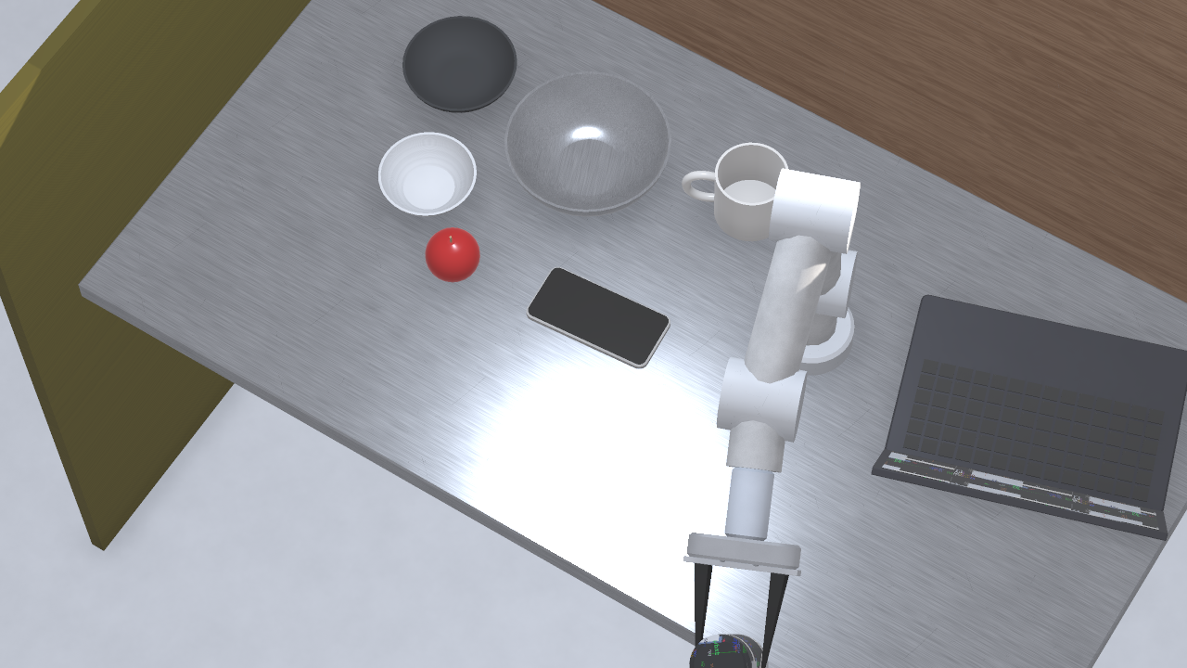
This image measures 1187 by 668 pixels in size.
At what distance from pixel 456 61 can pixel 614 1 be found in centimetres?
72.3

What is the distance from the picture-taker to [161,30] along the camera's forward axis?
3590 mm

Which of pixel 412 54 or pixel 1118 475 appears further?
pixel 412 54

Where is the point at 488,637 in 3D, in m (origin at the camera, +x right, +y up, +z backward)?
(-0.139, -0.402, -4.102)

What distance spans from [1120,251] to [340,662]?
1155 mm

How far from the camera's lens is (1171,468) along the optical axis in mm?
3299

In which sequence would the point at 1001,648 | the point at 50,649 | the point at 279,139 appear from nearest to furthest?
1. the point at 1001,648
2. the point at 279,139
3. the point at 50,649

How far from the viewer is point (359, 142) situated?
3.53 metres

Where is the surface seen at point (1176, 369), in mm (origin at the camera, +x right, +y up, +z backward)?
(631, -39, -3355)

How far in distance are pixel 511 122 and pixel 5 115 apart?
0.56m

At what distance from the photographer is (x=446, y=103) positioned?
3.55 m

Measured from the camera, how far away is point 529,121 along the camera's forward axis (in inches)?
137.90

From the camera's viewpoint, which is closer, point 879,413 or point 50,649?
point 879,413

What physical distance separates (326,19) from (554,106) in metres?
0.30

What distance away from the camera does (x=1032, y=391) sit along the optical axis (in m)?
3.34

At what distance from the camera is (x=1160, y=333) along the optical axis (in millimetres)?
3391

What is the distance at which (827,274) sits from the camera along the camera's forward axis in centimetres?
318.3
